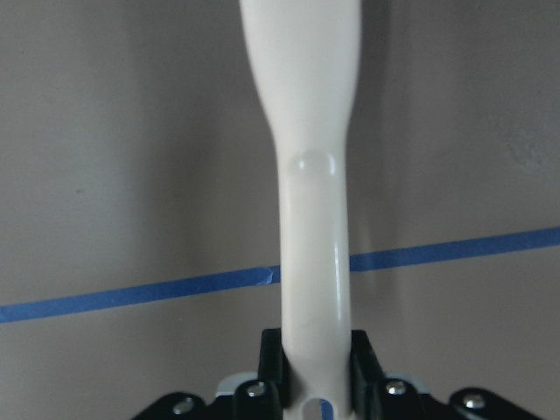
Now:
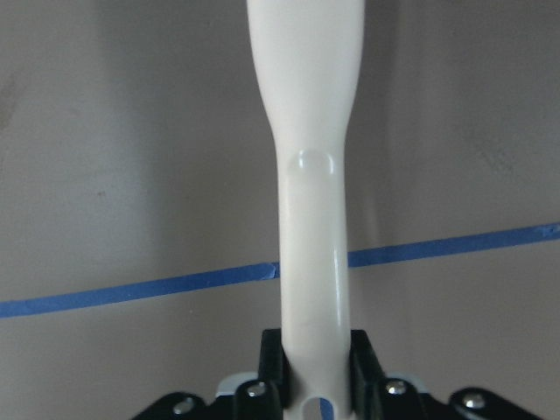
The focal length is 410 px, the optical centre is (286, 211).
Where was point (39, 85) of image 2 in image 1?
[8, 69]
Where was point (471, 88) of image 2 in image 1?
[495, 71]
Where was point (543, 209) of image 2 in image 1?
out of view
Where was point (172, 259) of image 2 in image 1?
[159, 263]
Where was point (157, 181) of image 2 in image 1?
[140, 177]
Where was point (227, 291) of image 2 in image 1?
[220, 299]
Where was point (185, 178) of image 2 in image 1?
[172, 173]
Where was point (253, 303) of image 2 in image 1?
[248, 311]
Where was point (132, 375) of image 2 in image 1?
[118, 387]
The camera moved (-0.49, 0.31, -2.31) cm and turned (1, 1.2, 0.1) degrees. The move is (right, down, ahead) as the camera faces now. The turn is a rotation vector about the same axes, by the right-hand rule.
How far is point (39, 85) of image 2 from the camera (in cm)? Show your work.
Same point in image 1: (8, 69)
Lens distortion: small
Corrected for the turn = (8, 69) rotated by (-1, -1.2, -0.1) degrees = (-3, 75)
Disparity in x = -3 − 39 = -42 px
Pixels from centre = -3 − 286 = -289 px
Depth = (focal length × move right − pixels from centre × move ahead) / disparity = (410 × (-0.49) − (-289) × (-2.31)) / (-42) = (-200.9 − 667.59) / (-42) = -868.49 / (-42) = 20.7 cm
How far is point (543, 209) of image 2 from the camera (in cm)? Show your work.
Same point in image 1: out of view, so can't triangulate
Depth ≈ 22.1 cm
